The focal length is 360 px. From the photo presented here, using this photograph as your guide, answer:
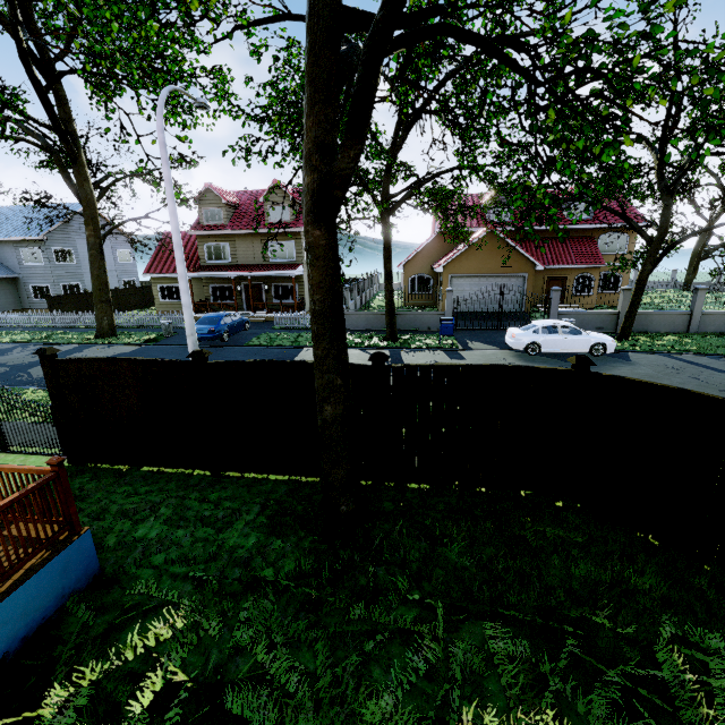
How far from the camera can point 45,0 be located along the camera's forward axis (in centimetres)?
513

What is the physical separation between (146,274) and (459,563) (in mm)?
31502

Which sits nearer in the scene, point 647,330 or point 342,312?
point 342,312

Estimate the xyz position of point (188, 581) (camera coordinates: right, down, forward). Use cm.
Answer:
(-236, 297, 491)

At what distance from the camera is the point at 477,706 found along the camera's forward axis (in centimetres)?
347

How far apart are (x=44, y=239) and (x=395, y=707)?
132 ft

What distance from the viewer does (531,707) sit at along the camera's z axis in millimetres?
3381

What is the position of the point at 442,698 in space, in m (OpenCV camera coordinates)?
(0.78, 3.28, 3.54)

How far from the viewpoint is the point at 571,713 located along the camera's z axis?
344 centimetres

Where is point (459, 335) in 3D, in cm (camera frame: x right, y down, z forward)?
(544, -149, 2034)

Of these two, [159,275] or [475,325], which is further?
[159,275]

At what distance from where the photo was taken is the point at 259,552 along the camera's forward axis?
5395 mm

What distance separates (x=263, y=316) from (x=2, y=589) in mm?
22839

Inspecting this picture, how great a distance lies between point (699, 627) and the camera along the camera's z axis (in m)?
4.21

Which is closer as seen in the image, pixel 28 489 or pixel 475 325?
pixel 28 489

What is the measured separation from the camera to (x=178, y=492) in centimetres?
691

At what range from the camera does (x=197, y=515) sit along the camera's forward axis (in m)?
6.21

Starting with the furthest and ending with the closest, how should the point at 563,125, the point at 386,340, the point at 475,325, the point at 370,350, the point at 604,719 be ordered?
the point at 475,325
the point at 386,340
the point at 370,350
the point at 563,125
the point at 604,719

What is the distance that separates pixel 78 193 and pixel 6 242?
18410 mm

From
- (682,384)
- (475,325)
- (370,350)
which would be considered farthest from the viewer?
(475,325)

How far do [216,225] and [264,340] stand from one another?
11.8 m

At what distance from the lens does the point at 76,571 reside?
15.4 ft

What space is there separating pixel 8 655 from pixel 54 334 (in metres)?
25.5
